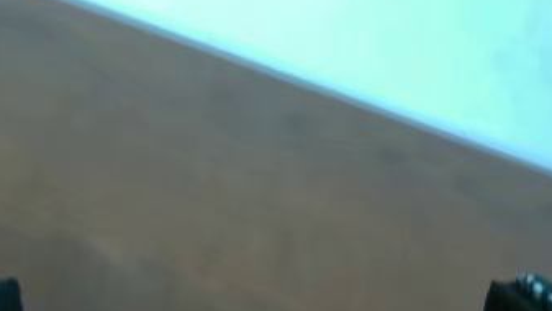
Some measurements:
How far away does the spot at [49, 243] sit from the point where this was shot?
Around 33.3 cm.
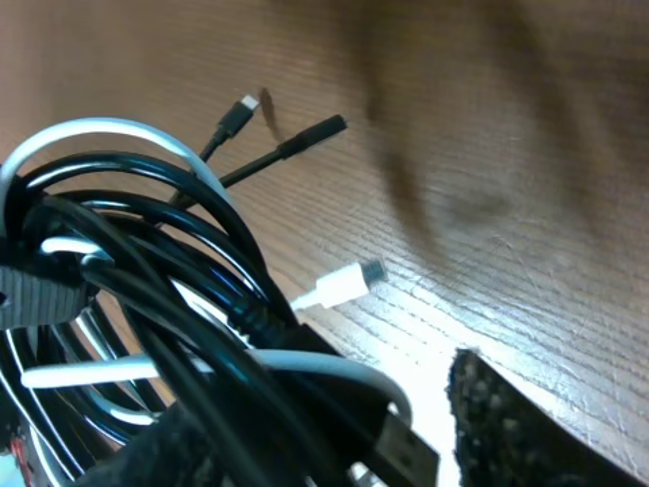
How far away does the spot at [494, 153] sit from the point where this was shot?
Around 16.9 cm.
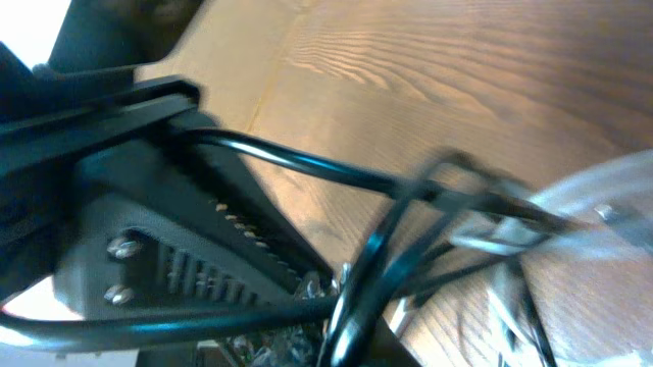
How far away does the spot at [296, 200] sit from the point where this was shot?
Around 53.2 cm.
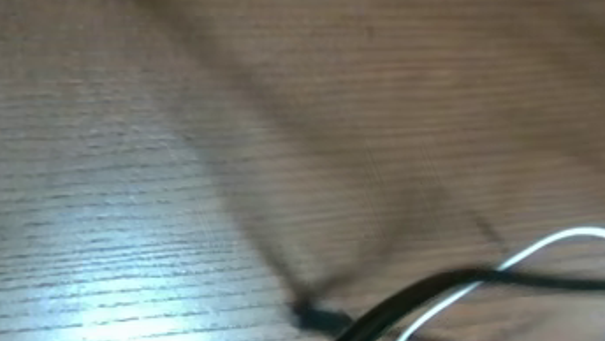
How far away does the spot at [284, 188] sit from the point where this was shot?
Around 22.6 cm.
